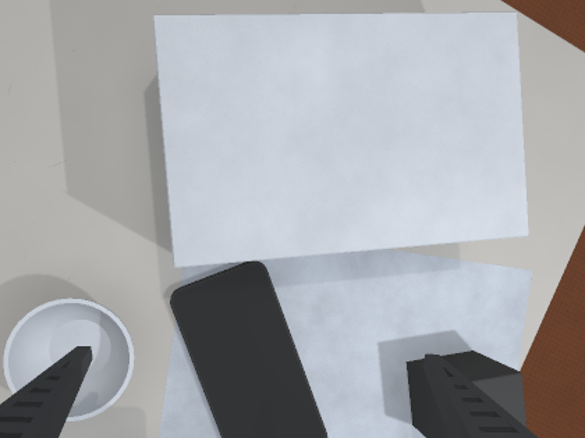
Now determine: the phone near [250, 369] or the point at [269, 145], which is farther from the camera? the phone near [250, 369]
Estimate the camera's range to the bowl near [63, 334]. 33.0 cm
Depth of the point at [138, 196] from the viewer? 34.6 cm
Depth of the point at [396, 388] from the viewer? 38.8 cm
Please report the distance between the lens and the box near [339, 132]. 28.5 cm
What's the spatial distance between the bowl near [63, 334] and the point at [77, 123]? 15.5 cm
What's the depth to the point at [41, 3]? 33.3 cm
